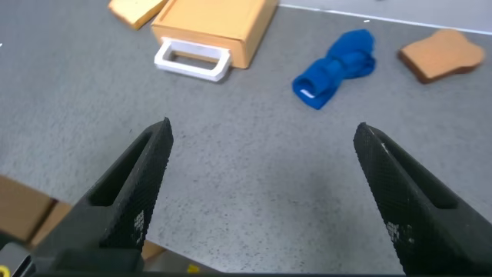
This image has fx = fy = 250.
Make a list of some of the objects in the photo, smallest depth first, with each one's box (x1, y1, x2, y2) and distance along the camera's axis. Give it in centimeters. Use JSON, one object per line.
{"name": "blue cloth", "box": [292, 29, 375, 109], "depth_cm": 43.0}
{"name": "brown bread slice", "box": [398, 29, 485, 84], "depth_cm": 44.0}
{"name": "wooden box", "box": [151, 0, 278, 68], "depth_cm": 45.6}

